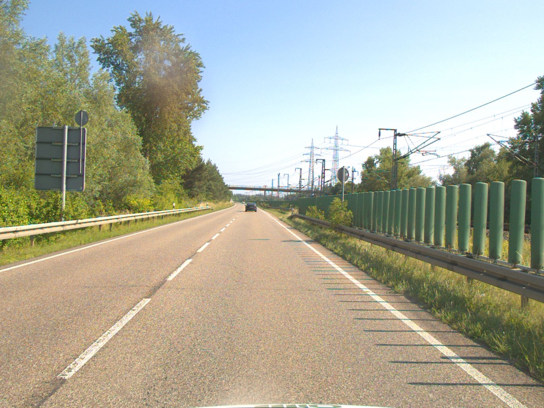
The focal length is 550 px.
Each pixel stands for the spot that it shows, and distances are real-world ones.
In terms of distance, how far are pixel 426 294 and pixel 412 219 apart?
16.0ft

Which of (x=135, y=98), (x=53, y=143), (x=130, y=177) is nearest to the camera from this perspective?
(x=53, y=143)

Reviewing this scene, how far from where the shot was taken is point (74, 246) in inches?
714

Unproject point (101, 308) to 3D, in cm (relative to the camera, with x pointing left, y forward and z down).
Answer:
(245, 787, 144)

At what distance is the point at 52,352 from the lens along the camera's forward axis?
5563 mm

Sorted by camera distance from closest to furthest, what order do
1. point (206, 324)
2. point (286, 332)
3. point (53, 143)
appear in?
point (286, 332)
point (206, 324)
point (53, 143)

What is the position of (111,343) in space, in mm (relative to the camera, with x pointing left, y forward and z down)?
(1735, 5934, 1439)

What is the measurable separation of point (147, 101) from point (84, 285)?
58264 millimetres

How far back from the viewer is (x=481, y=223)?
9523mm

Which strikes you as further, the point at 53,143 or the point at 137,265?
the point at 53,143

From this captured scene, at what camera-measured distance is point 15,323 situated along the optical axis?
680 centimetres

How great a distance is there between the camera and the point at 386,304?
27.9ft

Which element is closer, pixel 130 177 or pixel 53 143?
pixel 53 143

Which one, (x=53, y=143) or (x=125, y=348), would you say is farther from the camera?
(x=53, y=143)

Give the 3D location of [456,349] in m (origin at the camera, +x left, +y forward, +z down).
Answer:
(-1.96, 5.88, 1.48)

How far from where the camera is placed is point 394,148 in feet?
161

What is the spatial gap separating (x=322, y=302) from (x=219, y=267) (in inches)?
188

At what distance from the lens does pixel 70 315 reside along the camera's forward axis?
7380 mm

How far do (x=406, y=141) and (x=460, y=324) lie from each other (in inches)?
1749

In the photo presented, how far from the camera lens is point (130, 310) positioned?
25.2 ft

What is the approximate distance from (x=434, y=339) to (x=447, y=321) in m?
1.13

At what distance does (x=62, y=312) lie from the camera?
7502 mm

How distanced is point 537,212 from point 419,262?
5295 millimetres
